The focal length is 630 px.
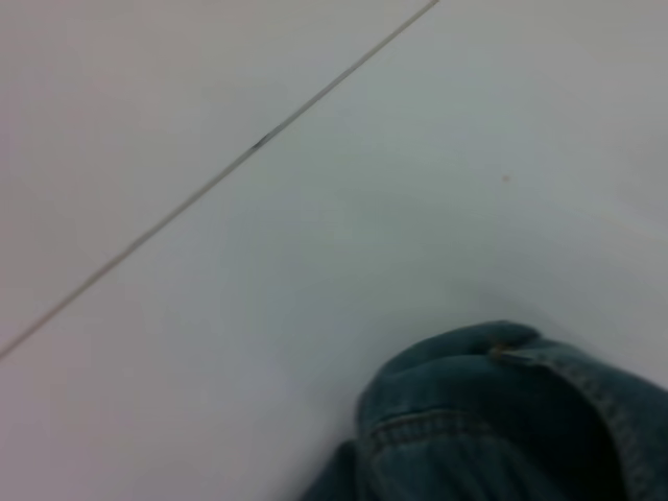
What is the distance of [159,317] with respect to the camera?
38.0 cm

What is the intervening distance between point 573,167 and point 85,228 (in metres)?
0.33

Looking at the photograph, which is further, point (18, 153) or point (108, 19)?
point (108, 19)

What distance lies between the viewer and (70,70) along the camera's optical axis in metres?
0.51

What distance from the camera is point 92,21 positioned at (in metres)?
0.55

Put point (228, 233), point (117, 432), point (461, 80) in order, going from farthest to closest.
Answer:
point (461, 80), point (228, 233), point (117, 432)

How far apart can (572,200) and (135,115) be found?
317 millimetres

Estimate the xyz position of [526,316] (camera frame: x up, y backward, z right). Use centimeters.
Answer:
(-3.6, -36.5, 11.4)

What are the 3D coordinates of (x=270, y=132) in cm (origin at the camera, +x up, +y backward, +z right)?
(8.9, -46.3, -4.1)

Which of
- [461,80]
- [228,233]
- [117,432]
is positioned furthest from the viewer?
[461,80]

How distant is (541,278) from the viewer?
0.38 meters

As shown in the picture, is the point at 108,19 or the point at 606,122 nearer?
the point at 606,122

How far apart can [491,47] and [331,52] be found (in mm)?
125

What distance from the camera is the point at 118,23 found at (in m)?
0.55

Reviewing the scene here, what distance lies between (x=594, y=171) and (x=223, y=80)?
27.9 cm

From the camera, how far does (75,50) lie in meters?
0.53

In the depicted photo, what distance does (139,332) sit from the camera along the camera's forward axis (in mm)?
376

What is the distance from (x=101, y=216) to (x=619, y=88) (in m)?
0.38

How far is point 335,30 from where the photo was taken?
0.52 meters

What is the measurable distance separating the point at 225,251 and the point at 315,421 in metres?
0.13

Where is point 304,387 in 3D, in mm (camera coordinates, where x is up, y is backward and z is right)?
(-74, -350, -13)

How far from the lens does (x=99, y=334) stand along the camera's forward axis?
1.235ft

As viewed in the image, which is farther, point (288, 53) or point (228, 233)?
point (288, 53)
